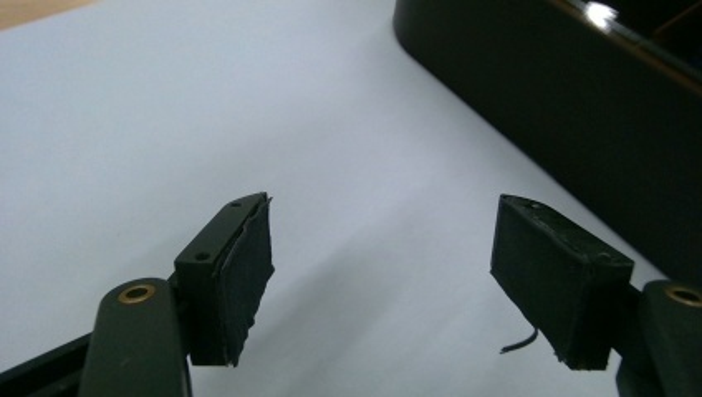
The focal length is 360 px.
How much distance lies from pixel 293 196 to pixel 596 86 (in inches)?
4.82

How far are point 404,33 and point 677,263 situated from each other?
0.533ft

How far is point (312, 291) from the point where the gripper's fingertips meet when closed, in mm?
43

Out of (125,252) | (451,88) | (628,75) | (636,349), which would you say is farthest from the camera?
(451,88)

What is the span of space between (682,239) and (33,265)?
0.789 ft

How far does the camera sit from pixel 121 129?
167 mm

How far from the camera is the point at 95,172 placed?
6.10 inches

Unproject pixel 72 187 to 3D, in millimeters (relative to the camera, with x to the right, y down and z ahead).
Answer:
(-118, -5, 151)

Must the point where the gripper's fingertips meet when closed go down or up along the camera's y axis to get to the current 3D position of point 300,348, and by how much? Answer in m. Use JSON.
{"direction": "down", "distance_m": 0.045}

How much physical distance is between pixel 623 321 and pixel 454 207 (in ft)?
0.31

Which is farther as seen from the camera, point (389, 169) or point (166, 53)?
point (166, 53)

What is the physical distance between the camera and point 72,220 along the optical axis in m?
0.14

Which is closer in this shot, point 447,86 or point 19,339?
point 19,339

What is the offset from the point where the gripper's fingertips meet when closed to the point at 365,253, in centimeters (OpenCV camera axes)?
(-0.4, 1.5, 3.0)

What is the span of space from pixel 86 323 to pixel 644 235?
0.695 feet

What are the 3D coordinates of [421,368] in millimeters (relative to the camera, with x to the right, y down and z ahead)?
(24, 59, 124)

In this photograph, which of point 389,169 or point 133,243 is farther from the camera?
point 389,169

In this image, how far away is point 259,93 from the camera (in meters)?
0.18

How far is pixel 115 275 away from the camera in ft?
0.44

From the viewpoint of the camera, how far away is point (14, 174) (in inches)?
6.00

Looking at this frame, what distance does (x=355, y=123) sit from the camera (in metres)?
0.18

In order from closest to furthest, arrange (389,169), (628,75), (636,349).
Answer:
(636,349) < (628,75) < (389,169)

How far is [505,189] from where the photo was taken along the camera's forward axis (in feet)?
0.54

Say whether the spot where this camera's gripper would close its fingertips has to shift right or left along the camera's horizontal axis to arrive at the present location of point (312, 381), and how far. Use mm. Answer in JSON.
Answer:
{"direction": "left", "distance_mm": 23}

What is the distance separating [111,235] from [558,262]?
6.05 inches

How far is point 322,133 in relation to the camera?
173 mm

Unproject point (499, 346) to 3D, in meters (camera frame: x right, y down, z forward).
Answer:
(0.054, 0.054, 0.129)
